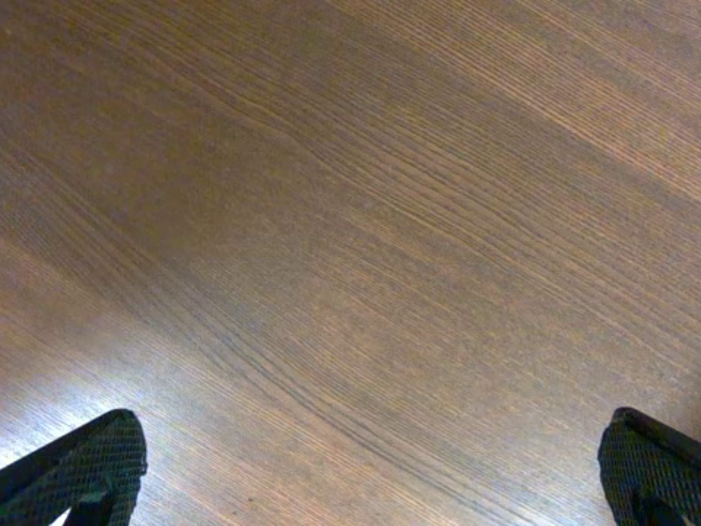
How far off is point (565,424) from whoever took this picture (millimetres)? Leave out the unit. 325
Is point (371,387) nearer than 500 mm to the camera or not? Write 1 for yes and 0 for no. 1
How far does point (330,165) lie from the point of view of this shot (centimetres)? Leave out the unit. 35.0
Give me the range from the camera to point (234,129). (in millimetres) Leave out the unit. 362
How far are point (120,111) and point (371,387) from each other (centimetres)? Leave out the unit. 28.6
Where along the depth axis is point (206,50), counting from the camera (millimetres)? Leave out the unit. 364
